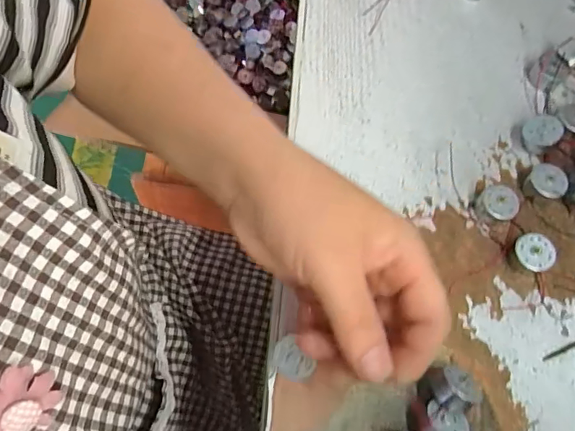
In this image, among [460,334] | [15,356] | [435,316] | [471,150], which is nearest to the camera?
[15,356]

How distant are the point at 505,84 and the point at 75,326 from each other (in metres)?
0.328

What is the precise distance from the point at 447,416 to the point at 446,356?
36 millimetres

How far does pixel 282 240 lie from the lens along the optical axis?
0.660 feet

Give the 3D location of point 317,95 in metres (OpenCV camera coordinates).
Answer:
(0.022, -0.086, 0.337)

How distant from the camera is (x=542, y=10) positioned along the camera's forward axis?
1.223 ft

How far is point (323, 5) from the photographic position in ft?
1.208

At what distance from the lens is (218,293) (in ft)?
1.434

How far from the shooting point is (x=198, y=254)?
0.454 m

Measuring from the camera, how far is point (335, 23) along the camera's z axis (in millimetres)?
362

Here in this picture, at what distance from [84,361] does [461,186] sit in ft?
0.818

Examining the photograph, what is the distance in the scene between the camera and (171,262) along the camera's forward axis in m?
0.430

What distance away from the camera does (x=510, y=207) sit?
296mm

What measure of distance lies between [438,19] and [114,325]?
32.4 centimetres

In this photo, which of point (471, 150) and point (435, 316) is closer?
point (435, 316)

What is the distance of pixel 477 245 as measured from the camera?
0.300m

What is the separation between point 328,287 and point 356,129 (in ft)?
0.546

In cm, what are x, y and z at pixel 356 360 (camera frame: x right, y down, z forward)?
(2.9, 6.1, 19.6)

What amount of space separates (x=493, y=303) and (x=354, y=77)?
0.597 feet

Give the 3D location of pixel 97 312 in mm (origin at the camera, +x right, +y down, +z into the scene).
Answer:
(-90, 46, 215)

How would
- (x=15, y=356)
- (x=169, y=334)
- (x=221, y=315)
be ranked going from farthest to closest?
(x=221, y=315)
(x=169, y=334)
(x=15, y=356)

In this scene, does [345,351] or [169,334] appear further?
[169,334]

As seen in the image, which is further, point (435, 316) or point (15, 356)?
point (435, 316)
